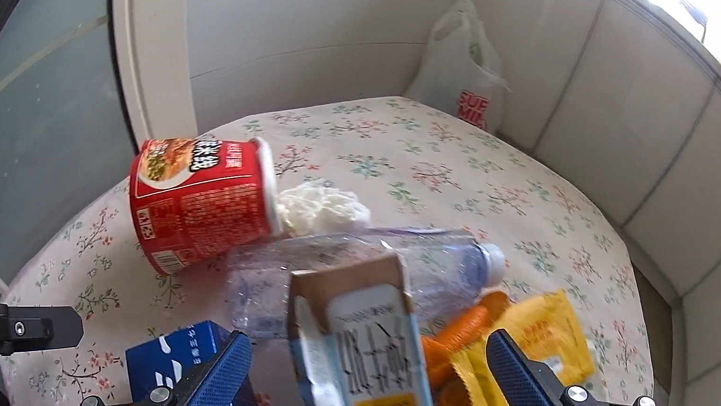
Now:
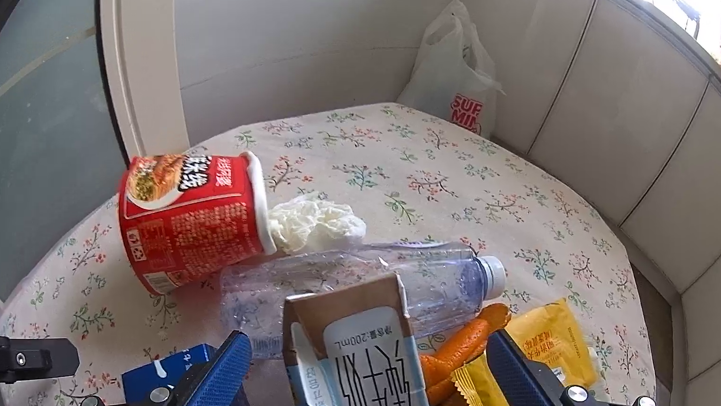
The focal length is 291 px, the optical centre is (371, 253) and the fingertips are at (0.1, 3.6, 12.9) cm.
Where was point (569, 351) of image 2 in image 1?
[567, 340]
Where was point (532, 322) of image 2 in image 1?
[531, 311]
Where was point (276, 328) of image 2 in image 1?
[280, 308]
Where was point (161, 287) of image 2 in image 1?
[169, 266]
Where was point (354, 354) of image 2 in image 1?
[356, 330]
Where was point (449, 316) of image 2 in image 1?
[449, 302]
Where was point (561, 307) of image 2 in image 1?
[560, 297]
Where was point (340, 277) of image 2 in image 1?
[344, 260]
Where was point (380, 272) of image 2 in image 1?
[382, 253]
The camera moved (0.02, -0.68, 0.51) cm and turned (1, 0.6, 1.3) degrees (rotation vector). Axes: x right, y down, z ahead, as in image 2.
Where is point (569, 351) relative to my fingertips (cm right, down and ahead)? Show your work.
Same point in image 1: (567, 340)
Lens distortion: too large to triangulate
Depth by eye ≈ 16.6 cm
Right of the camera ≈ 14.4 cm
Down from the camera ≈ 7.1 cm
From the fingertips = (right, down, depth) - fingertips = (14.4, 7.1, 16.6) - (0.1, 3.6, 12.9) = (14.3, 3.5, 3.7) cm
Between the fingers? no
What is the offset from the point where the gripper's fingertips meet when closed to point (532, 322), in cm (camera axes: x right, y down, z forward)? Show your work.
Same point in image 1: (531, 311)
Lens distortion: too large to triangulate
Depth by eye ≈ 17.0 cm
Right of the camera ≈ 10.9 cm
Down from the camera ≈ 4.7 cm
From the fingertips = (right, down, depth) - fingertips = (10.9, 4.7, 17.0) - (0.1, 3.6, 12.9) = (10.8, 1.1, 4.1) cm
Between the fingers? no
